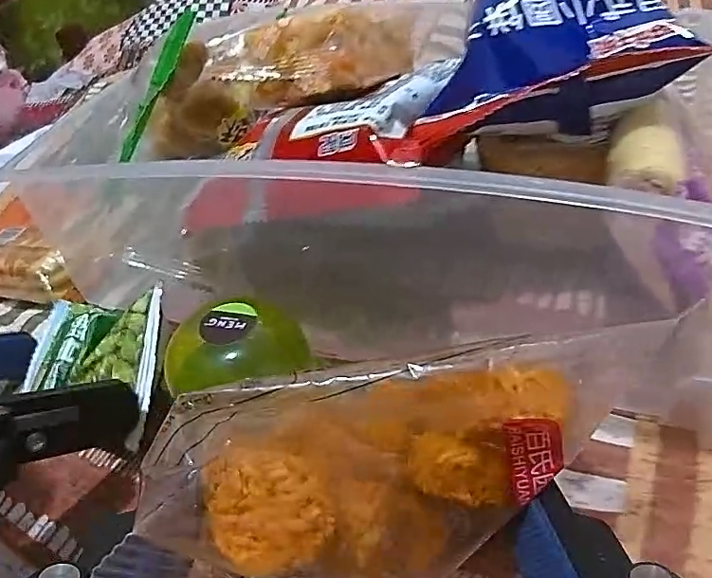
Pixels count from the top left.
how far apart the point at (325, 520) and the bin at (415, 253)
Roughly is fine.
0.07 m.
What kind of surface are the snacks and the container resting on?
A patterned cloth
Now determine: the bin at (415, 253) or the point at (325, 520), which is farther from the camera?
The bin at (415, 253).
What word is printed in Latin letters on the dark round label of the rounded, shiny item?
The dark round label has the word "MENG" on it.
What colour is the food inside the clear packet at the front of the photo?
The food in the clear front packet is orange.
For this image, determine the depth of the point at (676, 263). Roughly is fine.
0.11 m.
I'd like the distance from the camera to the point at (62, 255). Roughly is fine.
0.22 m.
